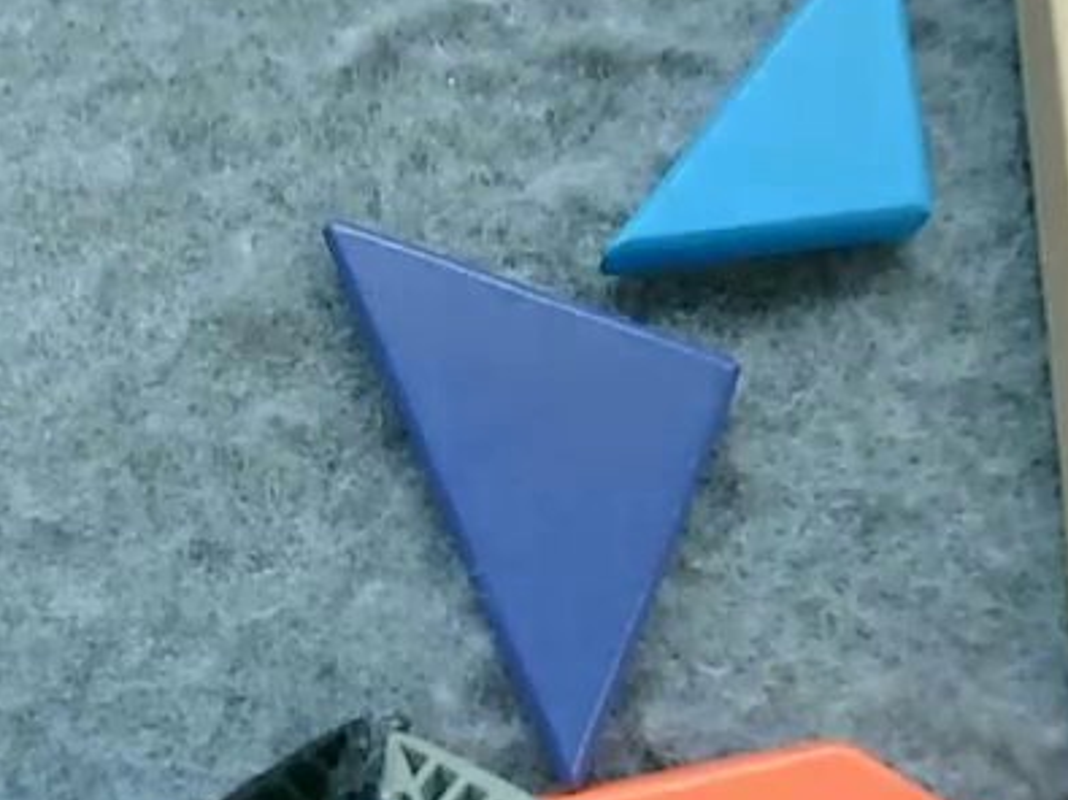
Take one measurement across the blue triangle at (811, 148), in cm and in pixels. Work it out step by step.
True span ≈ 2.4 cm
Edges: (737, 90), (916, 230)
Apparent span = sqrt((916 - 737)^2 + (230 - 90)^2) = 227 px
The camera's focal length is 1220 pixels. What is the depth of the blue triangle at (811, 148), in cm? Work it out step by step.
Distance = focal length * true span / apparent span = 1220 * 2.4 / 227 = 12.9 cm
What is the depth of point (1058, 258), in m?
0.13
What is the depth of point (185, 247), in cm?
14.1
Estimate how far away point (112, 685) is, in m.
0.14
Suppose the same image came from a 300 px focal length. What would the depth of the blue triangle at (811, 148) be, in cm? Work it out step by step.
Distance = focal length * true span / apparent span = 300 * 2.4 / 227 = 3.2 cm
